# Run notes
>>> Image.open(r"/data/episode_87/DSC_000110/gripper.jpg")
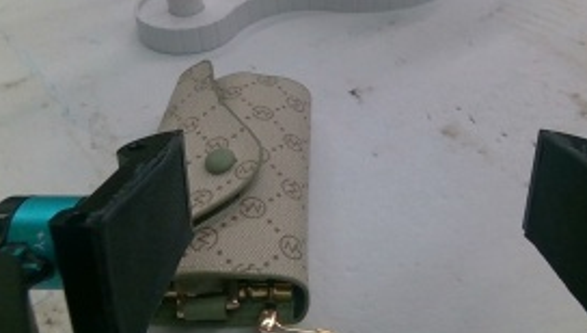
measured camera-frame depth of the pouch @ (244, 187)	15 cm
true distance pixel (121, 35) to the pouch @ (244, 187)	17 cm
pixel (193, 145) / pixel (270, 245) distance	5 cm
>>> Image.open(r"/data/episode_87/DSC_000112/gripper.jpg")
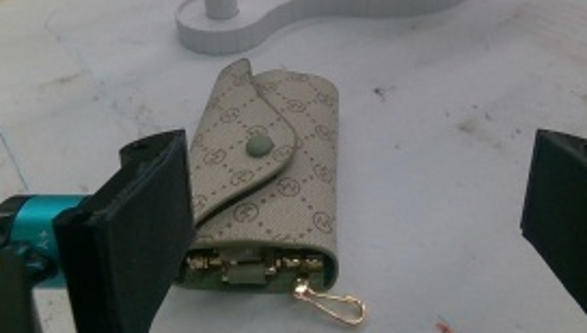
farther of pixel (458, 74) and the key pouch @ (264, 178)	pixel (458, 74)
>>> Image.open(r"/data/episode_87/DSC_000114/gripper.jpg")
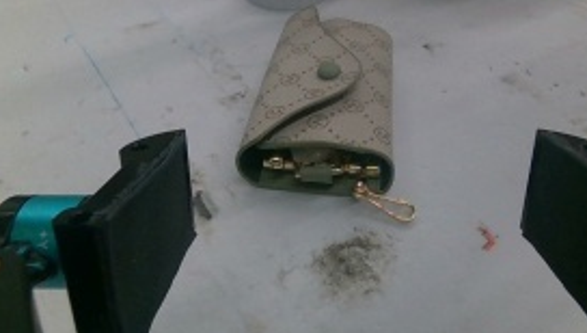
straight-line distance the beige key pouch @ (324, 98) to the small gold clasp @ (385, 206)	5 cm
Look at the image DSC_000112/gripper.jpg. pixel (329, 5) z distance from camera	31 cm
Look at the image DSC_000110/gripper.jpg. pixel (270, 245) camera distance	14 cm
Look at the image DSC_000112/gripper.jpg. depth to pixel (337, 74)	27 cm
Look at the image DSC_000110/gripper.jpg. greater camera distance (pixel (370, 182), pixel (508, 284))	pixel (370, 182)
